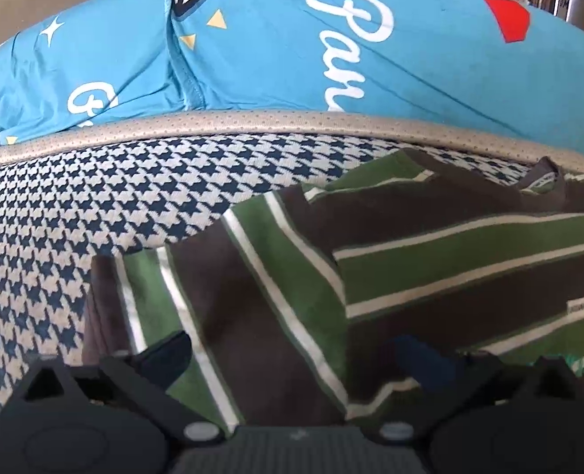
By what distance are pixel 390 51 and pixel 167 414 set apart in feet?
1.074

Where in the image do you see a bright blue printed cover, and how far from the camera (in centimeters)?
(336, 40), 27.3 centimeters

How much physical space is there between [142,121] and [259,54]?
0.140m

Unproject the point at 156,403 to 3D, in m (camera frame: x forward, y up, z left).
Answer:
(0.067, -0.039, 0.033)

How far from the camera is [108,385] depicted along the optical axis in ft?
0.247

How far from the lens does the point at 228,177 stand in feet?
0.816

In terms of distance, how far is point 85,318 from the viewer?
0.539 feet

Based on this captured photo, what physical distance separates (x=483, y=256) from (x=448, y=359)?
0.376 ft

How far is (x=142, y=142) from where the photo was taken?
301mm

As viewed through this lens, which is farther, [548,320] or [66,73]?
[66,73]

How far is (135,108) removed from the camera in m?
0.321

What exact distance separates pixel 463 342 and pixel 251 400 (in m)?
0.109

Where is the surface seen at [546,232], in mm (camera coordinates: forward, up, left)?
(189, 6, -186)

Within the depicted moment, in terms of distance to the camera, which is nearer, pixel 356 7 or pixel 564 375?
pixel 564 375

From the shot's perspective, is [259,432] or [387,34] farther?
[387,34]

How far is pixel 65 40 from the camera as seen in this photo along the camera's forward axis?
28.1 cm

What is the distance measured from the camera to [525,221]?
19.4 centimetres

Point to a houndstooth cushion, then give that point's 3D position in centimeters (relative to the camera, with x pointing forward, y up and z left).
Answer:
(48, 226), at (22.6, 1.2, 20.8)

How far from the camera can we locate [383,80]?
0.289 metres
